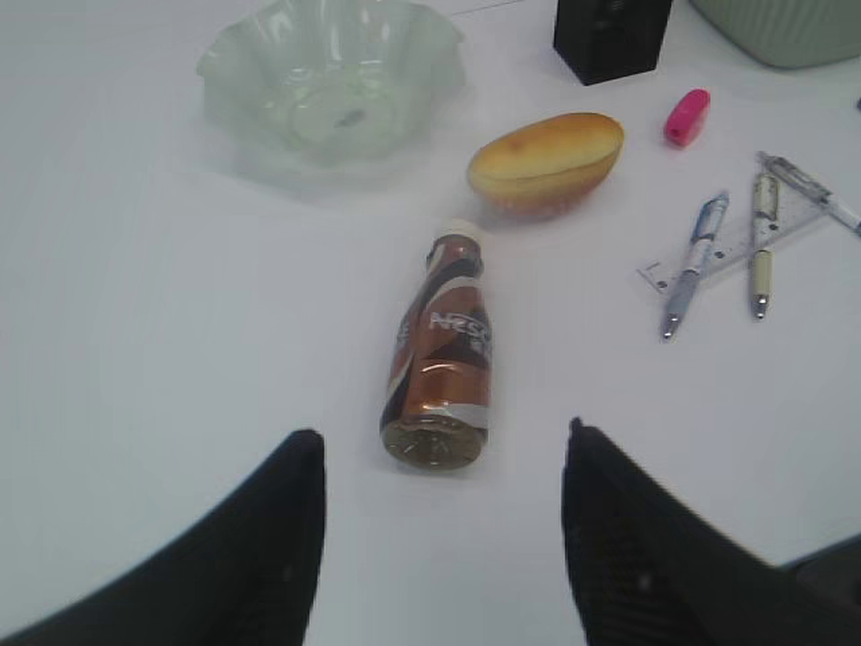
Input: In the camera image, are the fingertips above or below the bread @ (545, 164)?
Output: In the camera image, the fingertips are below the bread @ (545, 164).
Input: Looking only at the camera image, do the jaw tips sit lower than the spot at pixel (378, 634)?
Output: No.
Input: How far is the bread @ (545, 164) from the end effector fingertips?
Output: From the fingertips, the distance to the bread @ (545, 164) comes to 14.1 inches.
